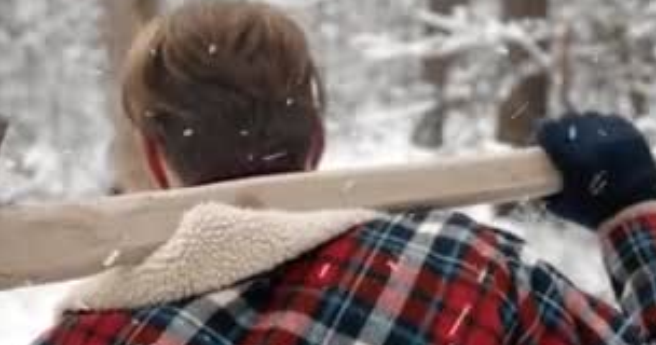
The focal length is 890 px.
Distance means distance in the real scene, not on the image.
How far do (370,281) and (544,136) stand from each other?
799mm

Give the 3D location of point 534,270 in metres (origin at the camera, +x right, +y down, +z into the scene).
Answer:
(0.29, 0.14, 1.23)

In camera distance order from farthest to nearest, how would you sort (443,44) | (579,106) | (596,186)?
(579,106) → (443,44) → (596,186)

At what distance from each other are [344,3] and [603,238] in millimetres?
16474

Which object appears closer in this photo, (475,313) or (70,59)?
(475,313)

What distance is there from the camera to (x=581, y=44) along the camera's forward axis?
7.38 metres

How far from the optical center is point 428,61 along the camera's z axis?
34.3 ft

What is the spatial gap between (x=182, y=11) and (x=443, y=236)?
1.69 feet

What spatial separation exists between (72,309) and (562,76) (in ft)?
18.0

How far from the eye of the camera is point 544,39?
7397 mm

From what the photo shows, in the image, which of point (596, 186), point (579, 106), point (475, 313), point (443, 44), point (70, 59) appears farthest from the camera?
point (70, 59)

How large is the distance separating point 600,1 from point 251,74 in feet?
19.4

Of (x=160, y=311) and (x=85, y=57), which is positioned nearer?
(x=160, y=311)

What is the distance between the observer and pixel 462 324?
3.75 feet

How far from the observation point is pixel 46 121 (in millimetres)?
14325

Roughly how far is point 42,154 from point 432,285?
28.4ft

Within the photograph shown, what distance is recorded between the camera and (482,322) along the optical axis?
1154mm

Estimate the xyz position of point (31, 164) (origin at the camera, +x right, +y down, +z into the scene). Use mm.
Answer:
(-2439, -67, 7743)

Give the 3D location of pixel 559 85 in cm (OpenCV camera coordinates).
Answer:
(171, -65, 638)

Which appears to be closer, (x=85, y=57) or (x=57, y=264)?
(x=57, y=264)

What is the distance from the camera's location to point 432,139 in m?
9.19

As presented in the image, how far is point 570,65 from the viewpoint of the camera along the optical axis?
22.9 feet

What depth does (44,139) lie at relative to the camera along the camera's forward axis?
12.6 metres
